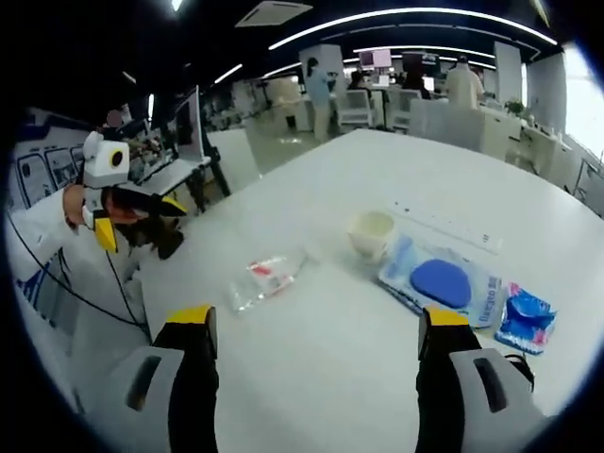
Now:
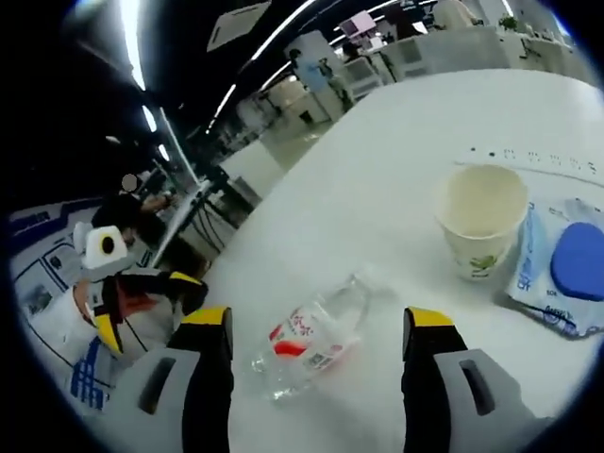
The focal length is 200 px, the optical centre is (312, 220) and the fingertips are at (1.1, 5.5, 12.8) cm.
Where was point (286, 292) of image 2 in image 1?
[251, 250]
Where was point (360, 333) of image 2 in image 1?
[296, 278]
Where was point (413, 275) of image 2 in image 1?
[332, 257]
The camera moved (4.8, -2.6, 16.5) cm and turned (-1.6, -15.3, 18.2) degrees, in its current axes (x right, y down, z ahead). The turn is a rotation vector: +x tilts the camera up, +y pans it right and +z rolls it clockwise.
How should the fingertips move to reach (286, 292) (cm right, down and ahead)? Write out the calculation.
In image 1: (251, 250)
Lens distortion: small
Without the rotation = (251, 250) rotated by (1.6, 15.3, -18.2) degrees = (316, 252)
Disparity in y = 252 - 292 = -40 px
Pixels from centre = 252 - 220 = 32 px
Depth = (focal length · move down - pixels from centre · move ahead) / disparity = (200 · (-2.6) - 32 · 16.5) / (-40) = (-520 - 528) / (-40) = -1048 / (-40) = 26.2 cm
Right of the camera ≈ -3.6 cm
Down from the camera ≈ 9.9 cm
Offset = (right, down, depth) - fingertips = (-3.6, 9.9, 26.2) - (1.1, 5.5, 12.8) = (-4.7, 4.4, 13.4) cm
Would the fingertips close on that exact spot? no
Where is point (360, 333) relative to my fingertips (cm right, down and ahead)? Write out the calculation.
In image 1: (296, 278)
Lens distortion: too large to triangulate
Depth by eye ≈ 16.3 cm
Right of the camera ≈ 4.5 cm
Down from the camera ≈ 10.7 cm
Offset = (right, down, depth) - fingertips = (4.5, 10.7, 16.3) - (1.1, 5.5, 12.8) = (3.4, 5.2, 3.5) cm
Would the fingertips close on that exact spot? no
